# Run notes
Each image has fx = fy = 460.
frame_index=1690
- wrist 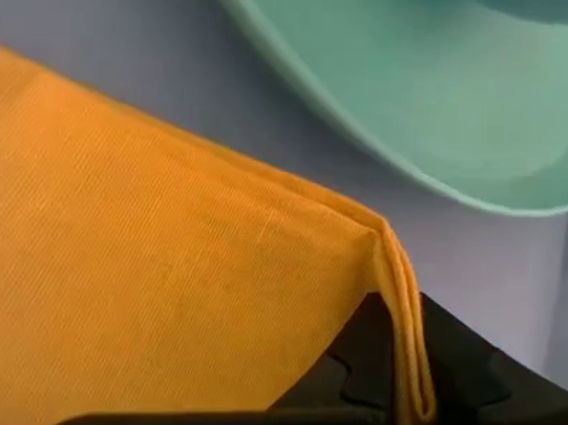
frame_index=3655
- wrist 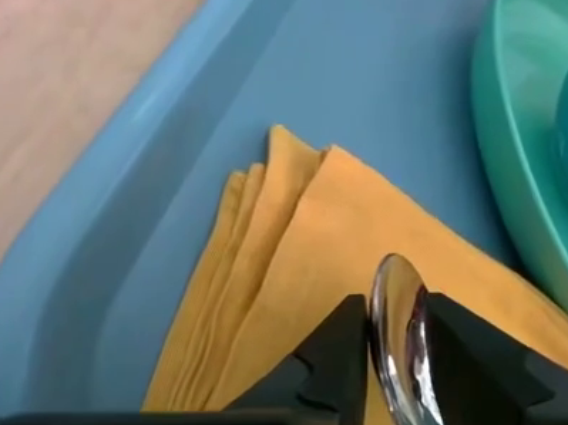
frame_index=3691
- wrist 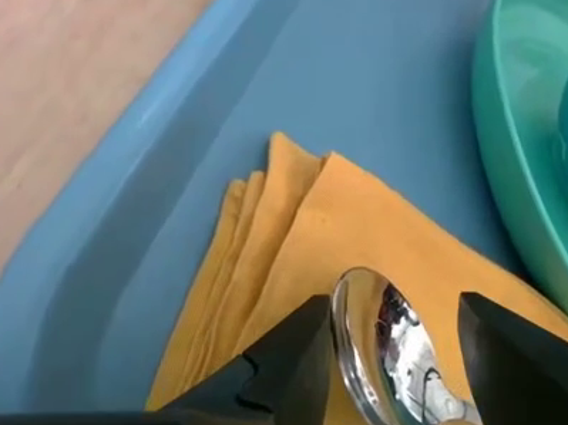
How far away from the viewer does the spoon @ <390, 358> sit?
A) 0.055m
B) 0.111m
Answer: B
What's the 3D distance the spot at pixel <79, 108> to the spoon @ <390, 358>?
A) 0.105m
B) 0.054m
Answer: A
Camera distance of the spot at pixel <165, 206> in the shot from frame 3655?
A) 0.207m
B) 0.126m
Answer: B
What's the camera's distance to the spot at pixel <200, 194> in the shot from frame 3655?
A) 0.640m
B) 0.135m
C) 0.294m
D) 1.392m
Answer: B
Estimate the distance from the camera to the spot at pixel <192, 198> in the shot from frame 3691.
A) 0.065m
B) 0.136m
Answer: B
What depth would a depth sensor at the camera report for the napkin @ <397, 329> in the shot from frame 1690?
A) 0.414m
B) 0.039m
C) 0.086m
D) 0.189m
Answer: C
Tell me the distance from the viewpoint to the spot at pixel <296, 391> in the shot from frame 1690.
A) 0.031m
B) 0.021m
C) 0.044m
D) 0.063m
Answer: D
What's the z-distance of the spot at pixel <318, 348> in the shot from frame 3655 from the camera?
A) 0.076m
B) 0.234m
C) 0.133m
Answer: A
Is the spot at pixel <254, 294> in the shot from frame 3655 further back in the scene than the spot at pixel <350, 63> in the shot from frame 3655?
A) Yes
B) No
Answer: B
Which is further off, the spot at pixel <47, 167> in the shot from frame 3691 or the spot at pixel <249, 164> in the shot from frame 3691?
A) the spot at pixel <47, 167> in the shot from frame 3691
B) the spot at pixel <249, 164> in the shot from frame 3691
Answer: B
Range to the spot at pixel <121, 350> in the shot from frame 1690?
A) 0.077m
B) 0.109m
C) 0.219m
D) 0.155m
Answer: B
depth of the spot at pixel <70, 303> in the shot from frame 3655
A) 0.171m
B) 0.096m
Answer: B
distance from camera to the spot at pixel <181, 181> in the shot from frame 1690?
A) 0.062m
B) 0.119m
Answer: B
